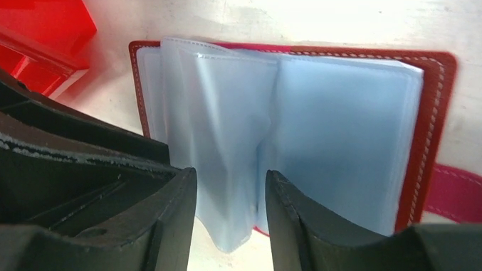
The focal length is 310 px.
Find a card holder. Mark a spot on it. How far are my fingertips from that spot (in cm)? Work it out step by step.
Where the fingertips would meet: pixel (229, 174), depth ≈ 14.9 cm
Card holder: pixel (346, 114), depth ≈ 12.2 cm
Ahead = object depth - fingertip depth = 12.2 - 14.9 = -2.7 cm
Right of the fingertips ≈ 4.7 cm
Down from the fingertips ≈ -2.7 cm
Straight-line distance = √(ahead² + right² + down²) = √((-2.7)² + 4.7² + (-2.7)²) = 6.1 cm
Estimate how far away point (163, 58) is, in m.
0.16
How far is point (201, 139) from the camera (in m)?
0.15
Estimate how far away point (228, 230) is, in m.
0.16
